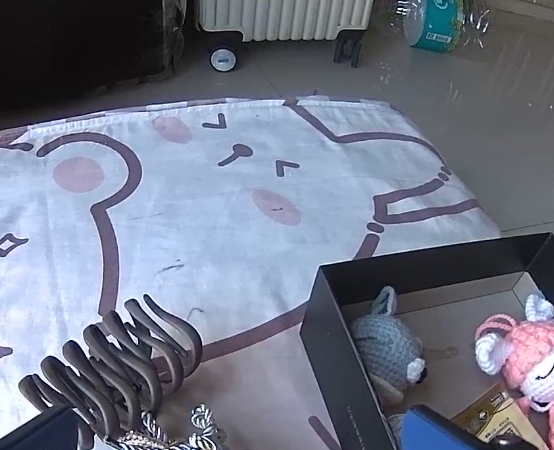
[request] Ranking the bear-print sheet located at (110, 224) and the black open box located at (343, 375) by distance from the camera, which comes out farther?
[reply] The bear-print sheet, I'd say.
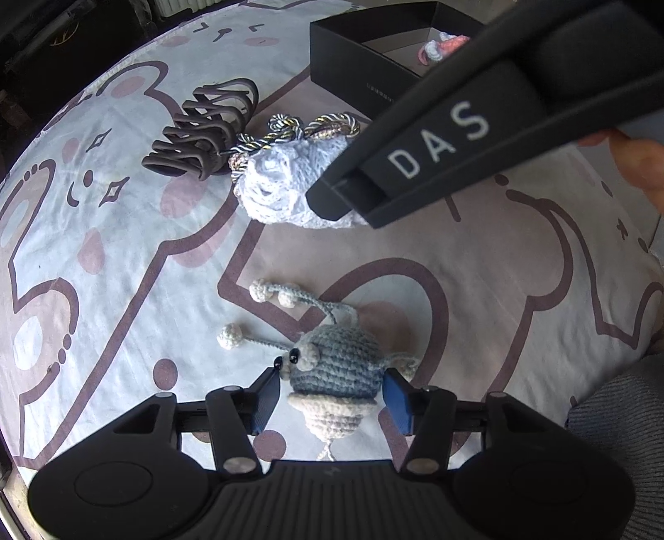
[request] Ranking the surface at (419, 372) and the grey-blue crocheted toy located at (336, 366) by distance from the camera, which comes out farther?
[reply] The surface at (419, 372), I'd say.
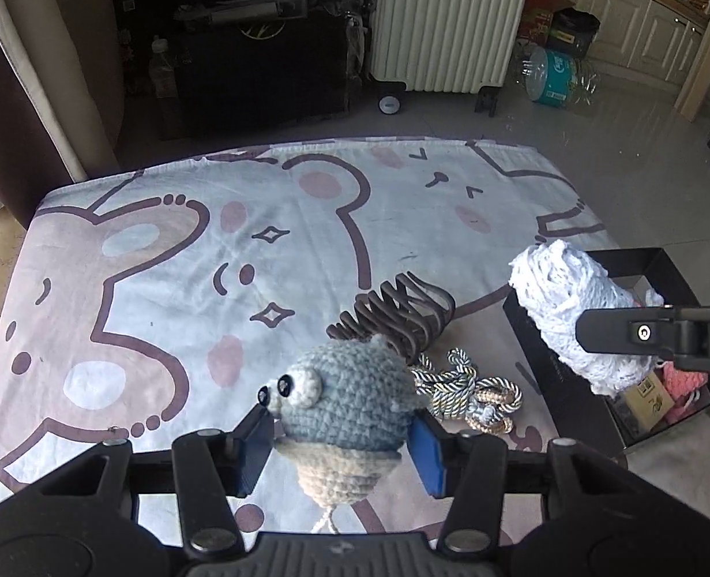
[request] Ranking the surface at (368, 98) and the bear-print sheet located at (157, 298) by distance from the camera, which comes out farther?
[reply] The surface at (368, 98), I'd say.
